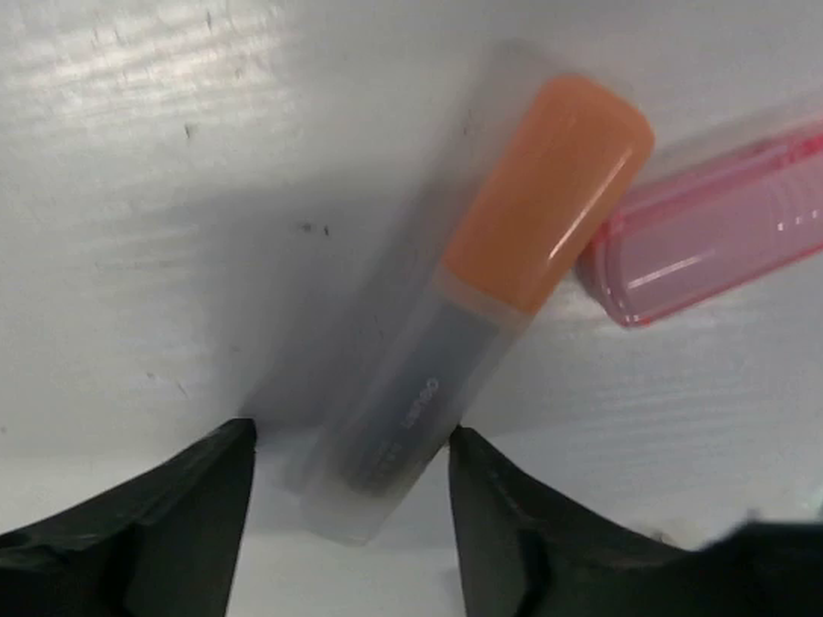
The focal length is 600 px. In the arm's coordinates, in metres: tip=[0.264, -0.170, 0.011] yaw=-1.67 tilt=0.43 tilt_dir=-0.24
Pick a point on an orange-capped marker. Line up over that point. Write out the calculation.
Orange-capped marker: at (581, 143)
Where the gripper would land: (347, 435)
Offset right in the picture ~ 0.042 m
Offset up in the picture ~ 0.071 m
Picture right, in the arm's axes = (cos(yaw), sin(yaw)) = (cos(-1.67), sin(-1.67)) = (-0.099, -0.995)
Picture up, in the arm's axes = (-sin(yaw), cos(yaw)) = (0.995, -0.099)
Move = offset right * picture right + offset up * picture up = 0.042 * (-0.099, -0.995) + 0.071 * (0.995, -0.099) = (0.066, -0.049) m
Goal = tip + move = (0.264, -0.170) + (0.066, -0.049) = (0.330, -0.219) m
Distance to move = sqrt(0.066**2 + (-0.049)**2) = 0.082 m
Lined up before the move (within 0.02 m)? 0.082 >= 0.02, so no
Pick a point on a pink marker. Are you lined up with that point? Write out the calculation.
Pink marker: at (707, 228)
Where the gripper would land: (347, 435)
Offset right in the picture ~ 0.072 m
Offset up in the picture ~ 0.054 m
Picture right, in the arm's axes = (cos(yaw), sin(yaw)) = (cos(-1.67), sin(-1.67)) = (-0.099, -0.995)
Picture up, in the arm's axes = (-sin(yaw), cos(yaw)) = (0.995, -0.099)
Move = offset right * picture right + offset up * picture up = 0.072 * (-0.099, -0.995) + 0.054 * (0.995, -0.099) = (0.047, -0.077) m
Goal = tip + move = (0.264, -0.170) + (0.047, -0.077) = (0.311, -0.247) m
Distance to move = sqrt(0.047**2 + (-0.077)**2) = 0.090 m
Lined up (within 0.02 m)? 0.090 >= 0.02, so no
